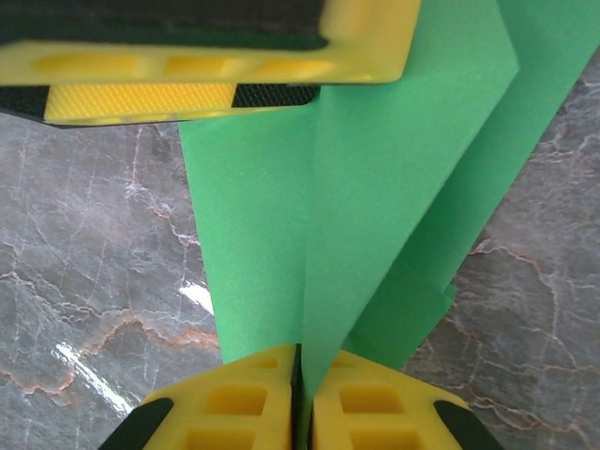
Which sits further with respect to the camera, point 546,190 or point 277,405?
point 546,190

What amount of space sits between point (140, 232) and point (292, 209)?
0.171 ft

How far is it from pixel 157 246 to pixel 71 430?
75 millimetres

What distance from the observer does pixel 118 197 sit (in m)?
0.119

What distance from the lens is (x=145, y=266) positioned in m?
0.116

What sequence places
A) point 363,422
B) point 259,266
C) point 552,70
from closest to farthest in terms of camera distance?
point 363,422
point 552,70
point 259,266

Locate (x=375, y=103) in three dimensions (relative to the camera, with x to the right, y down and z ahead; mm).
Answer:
(13, -22, 68)

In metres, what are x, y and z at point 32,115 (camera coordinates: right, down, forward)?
(-0.054, -0.021, 0.072)

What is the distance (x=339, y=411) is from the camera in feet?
0.199

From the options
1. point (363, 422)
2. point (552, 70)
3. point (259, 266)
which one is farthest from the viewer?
point (259, 266)

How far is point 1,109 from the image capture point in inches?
2.76

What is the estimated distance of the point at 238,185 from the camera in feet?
0.341

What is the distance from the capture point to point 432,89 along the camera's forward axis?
6.5cm

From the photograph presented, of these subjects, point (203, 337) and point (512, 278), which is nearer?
point (512, 278)

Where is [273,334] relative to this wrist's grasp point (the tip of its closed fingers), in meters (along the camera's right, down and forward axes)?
(-0.009, -0.004, 0.008)

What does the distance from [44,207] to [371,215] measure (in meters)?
0.121

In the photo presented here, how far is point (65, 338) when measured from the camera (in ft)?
0.416

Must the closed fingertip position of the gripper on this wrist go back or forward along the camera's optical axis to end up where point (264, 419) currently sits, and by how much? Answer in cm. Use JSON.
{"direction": "back", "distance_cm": 3.5}

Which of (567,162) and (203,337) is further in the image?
(203,337)

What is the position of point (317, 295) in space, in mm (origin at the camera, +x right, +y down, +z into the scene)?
(3, 15, 73)

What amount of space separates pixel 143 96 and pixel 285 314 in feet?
0.210

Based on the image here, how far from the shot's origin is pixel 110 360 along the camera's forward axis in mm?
121

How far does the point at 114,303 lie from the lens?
120mm

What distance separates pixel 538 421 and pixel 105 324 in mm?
126

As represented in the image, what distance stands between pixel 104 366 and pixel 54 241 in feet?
0.154

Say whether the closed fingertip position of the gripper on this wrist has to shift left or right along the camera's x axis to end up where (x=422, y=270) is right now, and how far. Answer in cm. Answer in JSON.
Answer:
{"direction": "right", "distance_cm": 2.8}

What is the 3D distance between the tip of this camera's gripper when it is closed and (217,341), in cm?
3.0
